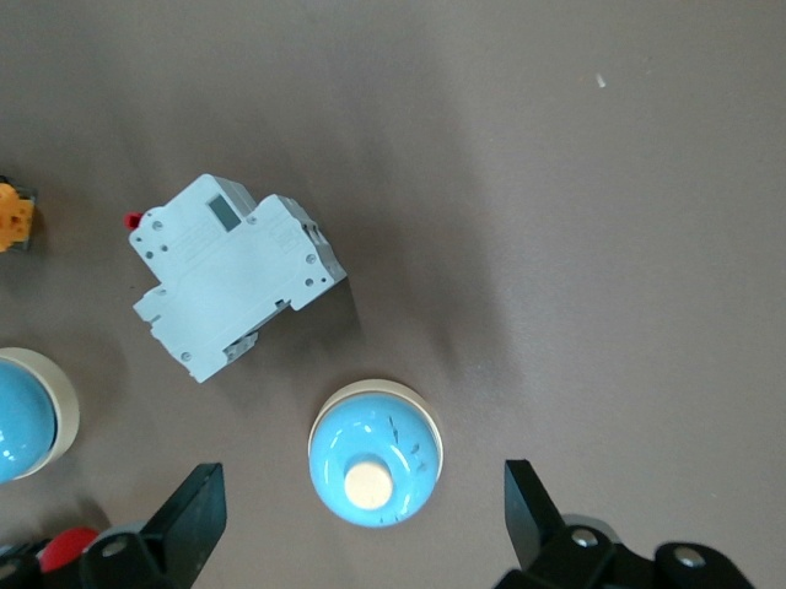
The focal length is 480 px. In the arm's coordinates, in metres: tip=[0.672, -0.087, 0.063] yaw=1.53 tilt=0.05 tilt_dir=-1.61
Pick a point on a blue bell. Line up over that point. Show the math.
Blue bell: pixel (372, 468)
Where the gripper would land: (373, 429)
Offset right in the image ~ 0.000 m
Offset up in the image ~ -0.014 m
Image right, in the arm's axes = (cos(yaw), sin(yaw)) = (cos(1.53), sin(1.53)) = (0.041, 0.999)
Image up, in the arm's axes = (-sin(yaw), cos(yaw)) = (-0.999, 0.041)
Move = offset right * image right + offset up * image up = 0.000 * (0.041, 0.999) + (-0.014) * (-0.999, 0.041) = (0.014, -0.001) m
New position = tip + move = (0.672, -0.087) + (0.014, -0.001) = (0.686, -0.088) m
Distance to move = sqrt(0.014**2 + (-0.001)**2) = 0.014 m
Lined up before the move (within 0.02 m)? 0.014 < 0.02, so yes
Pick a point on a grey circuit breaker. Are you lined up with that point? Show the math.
Grey circuit breaker: pixel (232, 270)
Where the gripper would land: (373, 429)
Offset right in the image ~ -0.056 m
Offset up in the image ~ 0.067 m
Image right, in the arm's axes = (cos(yaw), sin(yaw)) = (cos(1.53), sin(1.53)) = (0.041, 0.999)
Image up, in the arm's axes = (-sin(yaw), cos(yaw)) = (-0.999, 0.041)
Move = offset right * image right + offset up * image up = -0.056 * (0.041, 0.999) + 0.067 * (-0.999, 0.041) = (-0.069, -0.053) m
New position = tip + move = (0.672, -0.087) + (-0.069, -0.053) = (0.603, -0.140) m
Distance to move = sqrt((-0.069)**2 + (-0.053)**2) = 0.087 m
Lined up (within 0.02 m)? 0.087 >= 0.02, so no
